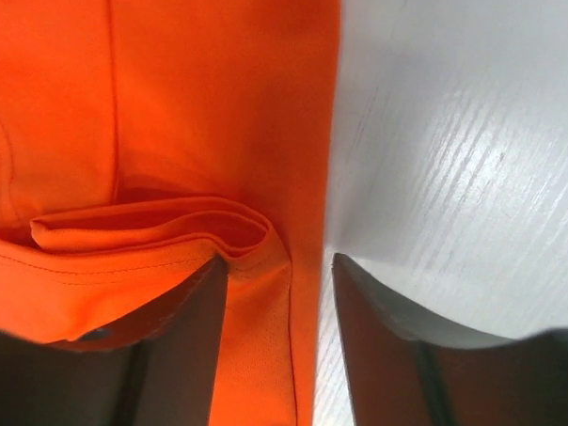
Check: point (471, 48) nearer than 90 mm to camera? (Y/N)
N.
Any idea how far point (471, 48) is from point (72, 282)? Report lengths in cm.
18.6 cm.
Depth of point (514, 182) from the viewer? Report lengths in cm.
14.4 cm.
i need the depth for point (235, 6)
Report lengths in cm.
13.4 cm.
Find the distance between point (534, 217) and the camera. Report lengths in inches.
5.8 in.
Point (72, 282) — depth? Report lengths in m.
0.160 m.
